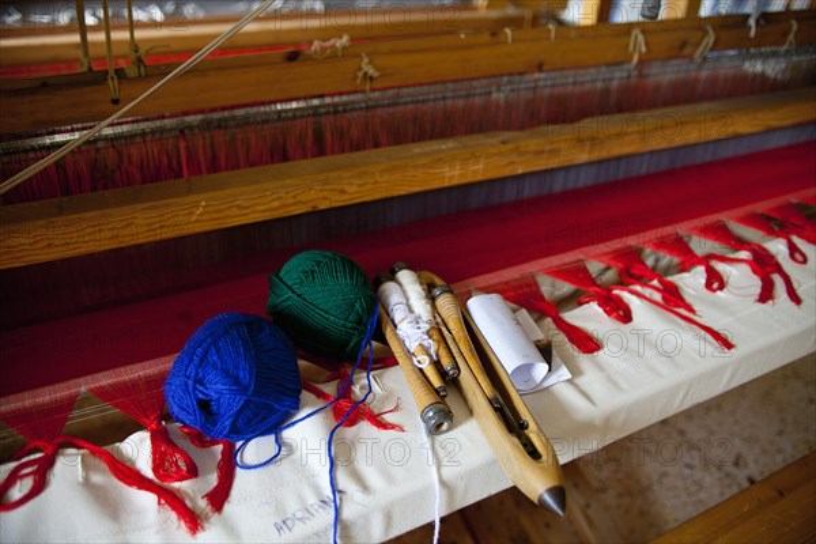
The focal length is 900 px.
what's the real distance pixel (211, 408) to the green ball of yarn at (323, 302)
I need it in cm. Answer in JSON.
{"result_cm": 12.2}
What's the distance to the wooden bobbin at (418, 382) from the camera position (cm)? Answer in JSON.
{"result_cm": 66.5}
Compare the blue ball of yarn at (234, 378) with pixel (454, 104): which one is closer to the camera? Answer in JSON.
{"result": "blue ball of yarn at (234, 378)"}
How much distance lies between the blue ball of yarn at (234, 378) and the rolled white paper at (509, 342), point to point (cm)? Answer in JSON.
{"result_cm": 21.7}
In three-dimensional space, how far apart are the wooden bobbin at (418, 382) and pixel (215, 371) (cm)? Answer in JSON.
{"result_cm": 14.7}
Distance of the green ball of yarn at (323, 302) from camera < 34 cm? Answer in JSON.
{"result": false}
